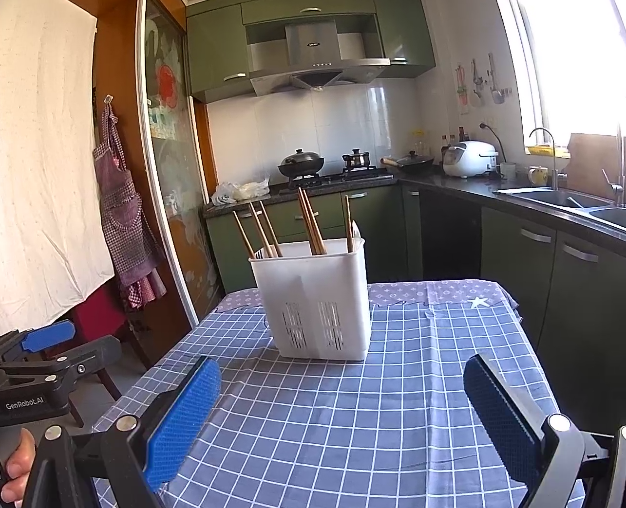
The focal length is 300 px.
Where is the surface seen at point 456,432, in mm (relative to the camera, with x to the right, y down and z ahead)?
(142, 179, 238)

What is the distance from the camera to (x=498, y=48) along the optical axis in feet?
3.859

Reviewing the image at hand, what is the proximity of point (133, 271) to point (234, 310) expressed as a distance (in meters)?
0.919

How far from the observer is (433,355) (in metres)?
0.359

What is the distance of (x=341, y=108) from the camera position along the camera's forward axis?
7.170 ft

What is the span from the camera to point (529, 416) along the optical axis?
0.058m

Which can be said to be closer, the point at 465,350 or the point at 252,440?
the point at 252,440

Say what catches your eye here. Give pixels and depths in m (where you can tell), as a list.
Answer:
- sink (609, 215)
- blue checked cloth (341, 419): 0.293 m

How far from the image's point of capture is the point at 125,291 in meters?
1.273

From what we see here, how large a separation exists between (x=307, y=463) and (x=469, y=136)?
207.7 centimetres

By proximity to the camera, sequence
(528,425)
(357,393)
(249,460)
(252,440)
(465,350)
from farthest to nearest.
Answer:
(465,350) > (357,393) > (252,440) > (249,460) > (528,425)

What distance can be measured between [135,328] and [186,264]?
54.1 cm

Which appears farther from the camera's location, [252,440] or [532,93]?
[532,93]

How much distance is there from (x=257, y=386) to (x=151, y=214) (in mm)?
1155

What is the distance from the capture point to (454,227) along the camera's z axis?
125.4 cm

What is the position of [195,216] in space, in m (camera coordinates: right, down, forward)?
(-0.718, -0.234, 1.725)

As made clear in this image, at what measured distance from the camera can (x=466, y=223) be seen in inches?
44.73

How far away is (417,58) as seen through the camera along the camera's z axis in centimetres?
174.0
